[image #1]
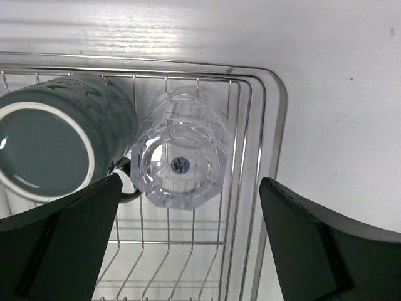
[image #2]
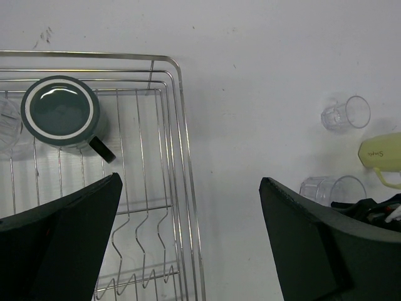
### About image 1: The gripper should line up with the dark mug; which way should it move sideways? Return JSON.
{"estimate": "left"}

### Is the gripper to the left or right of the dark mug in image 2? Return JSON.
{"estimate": "right"}

